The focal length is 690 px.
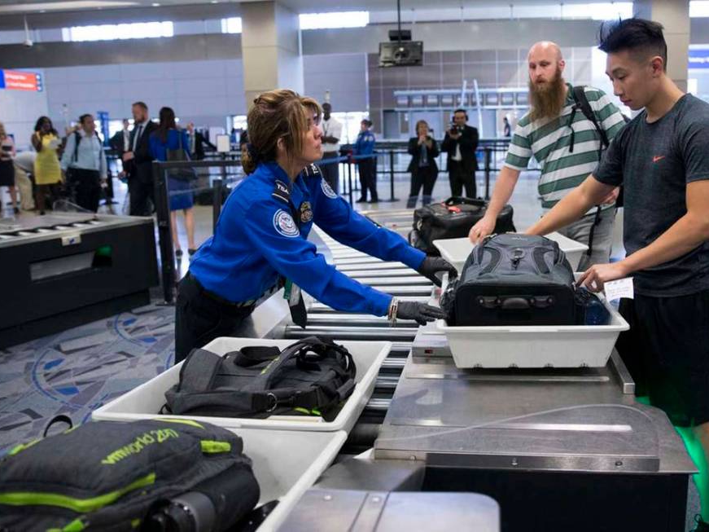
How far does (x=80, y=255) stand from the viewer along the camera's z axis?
5.31 m

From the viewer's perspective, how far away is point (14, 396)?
154 inches

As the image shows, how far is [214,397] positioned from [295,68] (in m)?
13.7

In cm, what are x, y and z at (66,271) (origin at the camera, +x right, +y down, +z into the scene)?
(-218, 4, 519)

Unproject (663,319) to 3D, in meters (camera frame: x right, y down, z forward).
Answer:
(0.84, 0.15, 1.89)

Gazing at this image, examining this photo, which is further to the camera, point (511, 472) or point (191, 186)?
point (191, 186)

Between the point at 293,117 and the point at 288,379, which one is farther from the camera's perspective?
the point at 293,117

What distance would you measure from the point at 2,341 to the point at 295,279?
12.5ft

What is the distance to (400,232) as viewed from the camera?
4331 mm

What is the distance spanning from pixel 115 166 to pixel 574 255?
20.7 m

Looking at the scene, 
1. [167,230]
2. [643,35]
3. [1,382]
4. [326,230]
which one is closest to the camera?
[643,35]

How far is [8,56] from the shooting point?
663 inches

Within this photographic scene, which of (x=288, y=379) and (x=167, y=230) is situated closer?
(x=288, y=379)

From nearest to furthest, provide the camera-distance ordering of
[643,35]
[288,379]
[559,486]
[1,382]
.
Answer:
[559,486]
[288,379]
[643,35]
[1,382]

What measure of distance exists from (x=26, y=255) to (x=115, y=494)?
4.44 m

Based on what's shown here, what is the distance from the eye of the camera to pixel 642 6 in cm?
1305

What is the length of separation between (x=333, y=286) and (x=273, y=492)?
64 centimetres

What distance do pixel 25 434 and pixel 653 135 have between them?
10.0ft

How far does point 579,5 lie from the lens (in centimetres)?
1587

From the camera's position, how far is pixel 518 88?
2091 cm

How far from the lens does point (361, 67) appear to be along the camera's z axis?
72.0 ft

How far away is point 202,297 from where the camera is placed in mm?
2239

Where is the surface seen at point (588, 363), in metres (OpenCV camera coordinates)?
(0.53, 0.22, 1.55)
